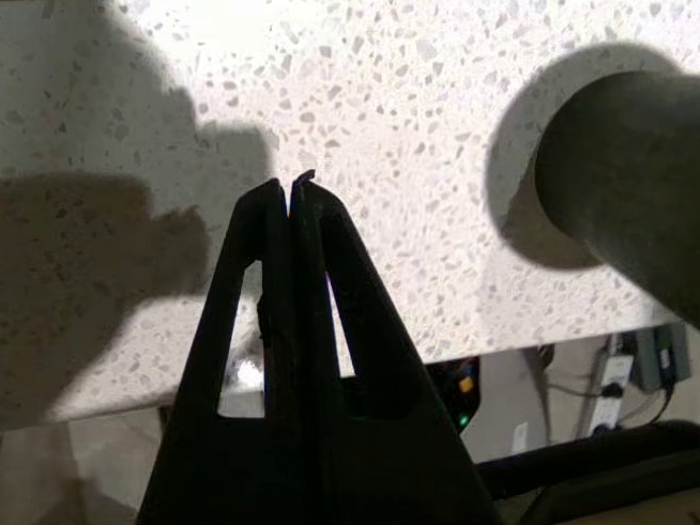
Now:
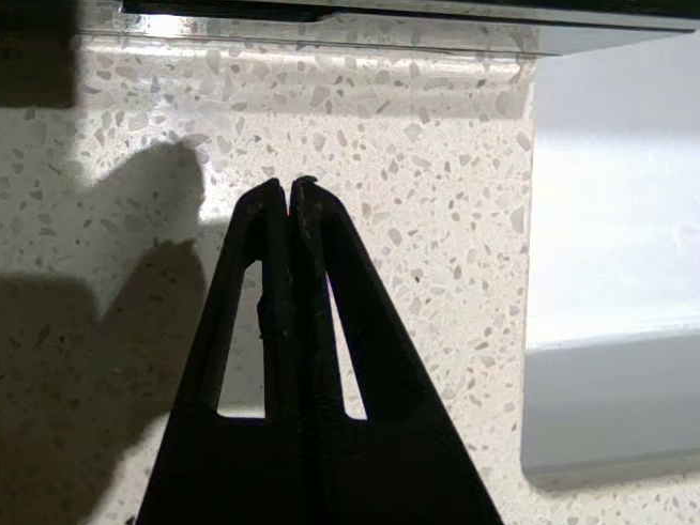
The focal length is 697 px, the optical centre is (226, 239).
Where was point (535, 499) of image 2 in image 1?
out of view
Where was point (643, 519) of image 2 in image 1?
out of view
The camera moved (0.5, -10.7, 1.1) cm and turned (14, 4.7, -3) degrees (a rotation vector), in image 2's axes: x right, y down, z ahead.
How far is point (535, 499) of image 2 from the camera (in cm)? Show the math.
Match in image 1: out of view, so can't triangulate
Depth by eye ≈ 23.2 cm
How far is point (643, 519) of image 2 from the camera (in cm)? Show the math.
Match in image 1: out of view, so can't triangulate
Depth by eye ≈ 24.4 cm
